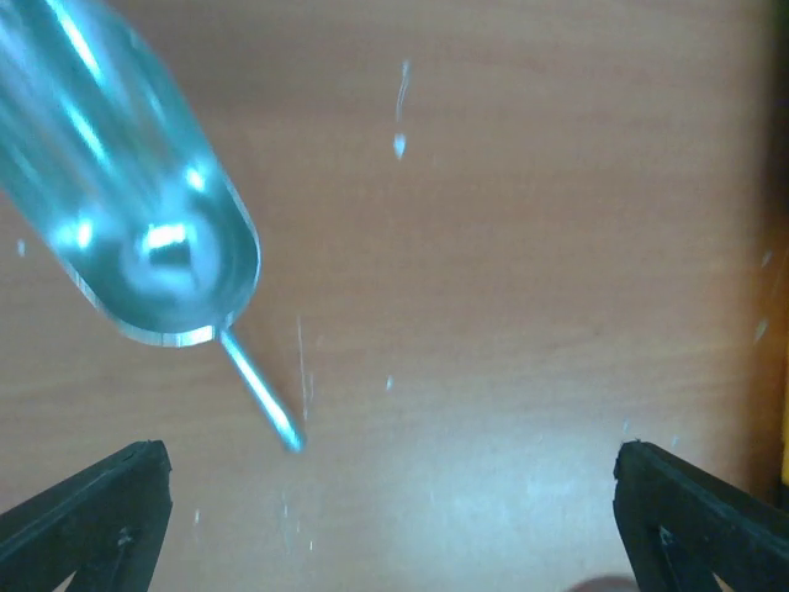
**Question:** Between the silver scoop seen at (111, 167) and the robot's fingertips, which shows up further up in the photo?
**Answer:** the silver scoop seen at (111, 167)

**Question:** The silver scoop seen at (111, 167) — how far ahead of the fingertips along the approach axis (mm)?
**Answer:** 119

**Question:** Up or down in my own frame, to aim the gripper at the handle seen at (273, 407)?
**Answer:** down

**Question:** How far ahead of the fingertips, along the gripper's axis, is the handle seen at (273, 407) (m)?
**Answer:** 0.102

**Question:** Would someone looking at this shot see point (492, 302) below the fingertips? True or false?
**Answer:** false

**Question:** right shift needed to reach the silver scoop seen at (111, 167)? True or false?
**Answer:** false

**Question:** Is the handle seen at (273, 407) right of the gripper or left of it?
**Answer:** left

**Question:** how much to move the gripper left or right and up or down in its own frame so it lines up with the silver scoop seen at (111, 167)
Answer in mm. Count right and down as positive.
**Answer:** (-111, -39)

